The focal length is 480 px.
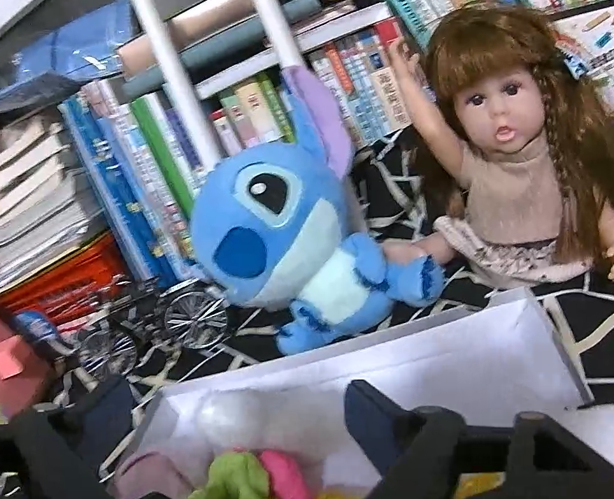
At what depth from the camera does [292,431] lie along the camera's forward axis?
0.260 m

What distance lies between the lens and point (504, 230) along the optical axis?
35.8cm

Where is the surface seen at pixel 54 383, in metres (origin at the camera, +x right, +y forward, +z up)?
(-0.319, 0.527, -0.170)

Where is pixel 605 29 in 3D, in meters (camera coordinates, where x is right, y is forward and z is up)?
(0.290, 0.350, 0.207)

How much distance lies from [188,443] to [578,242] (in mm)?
319

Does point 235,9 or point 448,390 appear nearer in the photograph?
point 448,390

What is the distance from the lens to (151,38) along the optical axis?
1.351 feet

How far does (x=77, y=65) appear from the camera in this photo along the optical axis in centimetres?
58.3

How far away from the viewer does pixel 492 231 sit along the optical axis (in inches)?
14.36

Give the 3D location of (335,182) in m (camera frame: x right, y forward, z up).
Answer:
(0.023, 0.373, 0.053)

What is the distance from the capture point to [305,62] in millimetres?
439

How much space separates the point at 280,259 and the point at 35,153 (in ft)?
1.080

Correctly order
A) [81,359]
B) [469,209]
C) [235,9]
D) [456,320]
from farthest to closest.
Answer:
[81,359], [235,9], [469,209], [456,320]

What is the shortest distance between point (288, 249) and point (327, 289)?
0.161 feet

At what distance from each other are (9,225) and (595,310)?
588 mm

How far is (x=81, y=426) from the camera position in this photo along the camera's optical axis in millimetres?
104

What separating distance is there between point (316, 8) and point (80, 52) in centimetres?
38.6

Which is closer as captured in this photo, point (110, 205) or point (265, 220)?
point (265, 220)

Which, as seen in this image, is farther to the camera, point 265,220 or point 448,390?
point 265,220

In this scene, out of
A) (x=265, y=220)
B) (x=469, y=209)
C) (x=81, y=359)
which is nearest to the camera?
(x=265, y=220)

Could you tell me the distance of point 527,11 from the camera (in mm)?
290

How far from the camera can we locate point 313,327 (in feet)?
1.286

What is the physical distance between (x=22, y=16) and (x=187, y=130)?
46.8 centimetres
